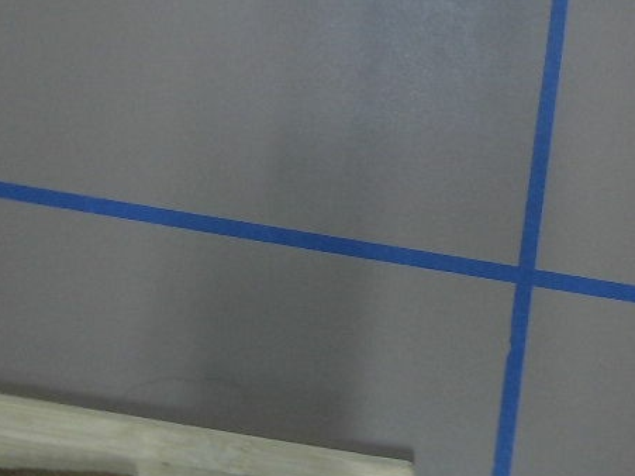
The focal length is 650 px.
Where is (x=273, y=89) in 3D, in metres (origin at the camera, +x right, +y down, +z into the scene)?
(-0.028, -0.095, 0.415)

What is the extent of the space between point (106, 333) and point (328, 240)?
146mm

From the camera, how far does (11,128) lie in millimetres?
426

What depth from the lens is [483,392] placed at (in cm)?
38.4

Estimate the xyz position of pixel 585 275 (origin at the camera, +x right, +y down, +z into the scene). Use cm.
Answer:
(16.1, 2.3, 38.6)

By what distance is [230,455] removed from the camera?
1.231ft

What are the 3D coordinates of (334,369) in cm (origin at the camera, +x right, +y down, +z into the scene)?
(1.0, 7.8, 39.2)

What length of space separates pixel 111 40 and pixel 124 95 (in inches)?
1.54

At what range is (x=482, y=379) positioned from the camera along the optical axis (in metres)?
0.39

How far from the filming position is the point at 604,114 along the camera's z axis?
0.40m

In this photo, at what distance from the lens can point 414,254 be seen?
0.40 metres

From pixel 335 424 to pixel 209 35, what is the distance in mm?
257

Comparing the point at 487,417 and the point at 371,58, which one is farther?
the point at 371,58

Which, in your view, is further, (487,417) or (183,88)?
(183,88)

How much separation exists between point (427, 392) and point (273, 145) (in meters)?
0.18

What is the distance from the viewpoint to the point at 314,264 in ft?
1.31

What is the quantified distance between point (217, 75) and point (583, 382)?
11.57 inches

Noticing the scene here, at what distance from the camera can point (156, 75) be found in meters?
0.42

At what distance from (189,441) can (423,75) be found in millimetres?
260

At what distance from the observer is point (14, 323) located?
16.20 inches
